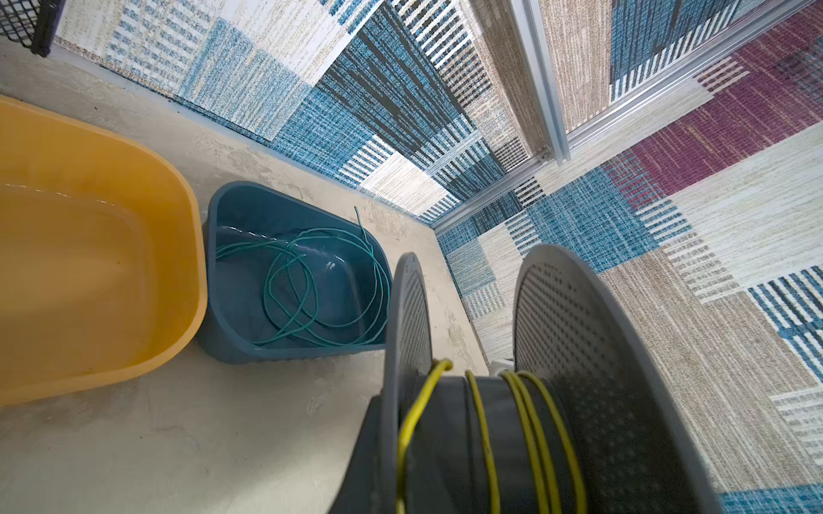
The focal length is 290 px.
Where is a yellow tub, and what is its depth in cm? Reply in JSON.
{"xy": [104, 263], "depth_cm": 22.0}
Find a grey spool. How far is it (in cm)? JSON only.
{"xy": [578, 345], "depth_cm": 9.4}
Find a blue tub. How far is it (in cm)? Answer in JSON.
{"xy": [253, 213], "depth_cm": 31.7}
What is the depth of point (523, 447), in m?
0.099
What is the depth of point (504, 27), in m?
0.433
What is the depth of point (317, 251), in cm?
41.0
